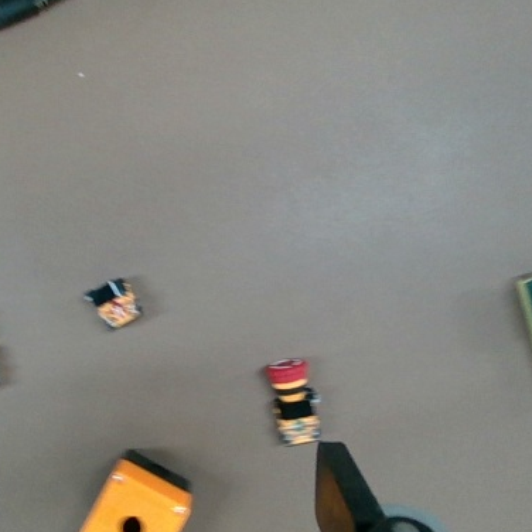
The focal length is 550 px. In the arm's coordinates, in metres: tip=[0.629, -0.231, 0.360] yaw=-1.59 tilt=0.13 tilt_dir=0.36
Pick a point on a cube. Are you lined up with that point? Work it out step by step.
Cube: at (133, 518)
Going straight down, the gripper lands at: (210, 350)
Gap right in the picture ≈ -0.068 m
Gap up in the picture ≈ -0.142 m
Picture right, in the arm's axes = (cos(yaw), sin(yaw)) = (cos(-1.59), sin(-1.59)) = (-0.019, -1.000)
Picture up, in the arm's axes = (-sin(yaw), cos(yaw)) = (1.000, -0.019)
Move = gap right · picture right + gap up · picture up = -0.068 · (-0.019, -1.000) + (-0.142) · (1.000, -0.019) = (-0.141, 0.071) m
Goal = tip + move = (0.629, -0.231) + (-0.141, 0.071) = (0.488, -0.160) m
Distance to move = √((-0.141)² + 0.071²) = 0.158 m
Lined up (within 0.02 m)? 0.158 ≥ 0.02, so no
